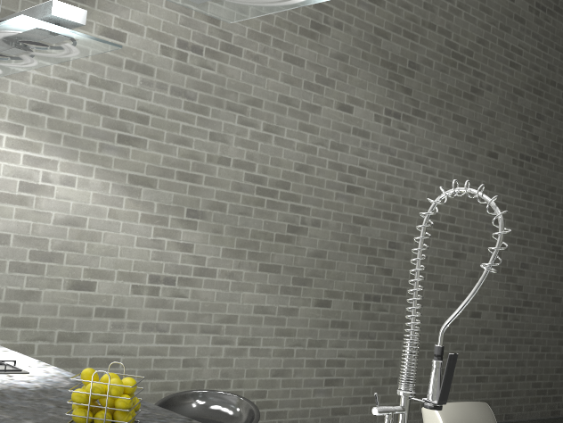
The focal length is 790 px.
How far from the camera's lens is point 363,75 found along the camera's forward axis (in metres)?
7.28

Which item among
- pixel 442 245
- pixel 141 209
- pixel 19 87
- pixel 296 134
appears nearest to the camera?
pixel 19 87

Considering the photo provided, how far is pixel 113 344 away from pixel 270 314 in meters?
1.52

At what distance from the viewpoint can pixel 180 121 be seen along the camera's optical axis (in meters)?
5.88

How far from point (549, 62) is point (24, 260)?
691 cm

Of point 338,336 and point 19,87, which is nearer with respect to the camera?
point 19,87

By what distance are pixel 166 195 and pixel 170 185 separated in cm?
9

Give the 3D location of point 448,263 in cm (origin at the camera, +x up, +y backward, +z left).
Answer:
(-54, -830, -173)

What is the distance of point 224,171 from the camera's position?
6179 mm

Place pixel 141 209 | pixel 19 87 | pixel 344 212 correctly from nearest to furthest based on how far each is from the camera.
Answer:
pixel 19 87 → pixel 141 209 → pixel 344 212

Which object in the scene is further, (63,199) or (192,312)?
(192,312)

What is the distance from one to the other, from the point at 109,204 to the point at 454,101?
4234mm

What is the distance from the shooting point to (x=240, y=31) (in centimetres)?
626

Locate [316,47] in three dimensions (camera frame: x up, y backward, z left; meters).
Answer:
(1.40, -6.85, -0.30)

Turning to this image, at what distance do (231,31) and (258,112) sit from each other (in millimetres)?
678

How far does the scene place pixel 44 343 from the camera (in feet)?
16.9

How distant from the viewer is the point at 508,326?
916 cm

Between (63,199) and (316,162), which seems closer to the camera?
(63,199)

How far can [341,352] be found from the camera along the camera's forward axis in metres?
7.21

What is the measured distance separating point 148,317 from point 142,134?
1.33m

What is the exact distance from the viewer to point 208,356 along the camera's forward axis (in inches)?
241

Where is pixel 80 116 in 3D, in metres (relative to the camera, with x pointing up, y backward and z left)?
(0.64, -5.29, 1.36)

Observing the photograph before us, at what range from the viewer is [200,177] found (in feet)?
19.8
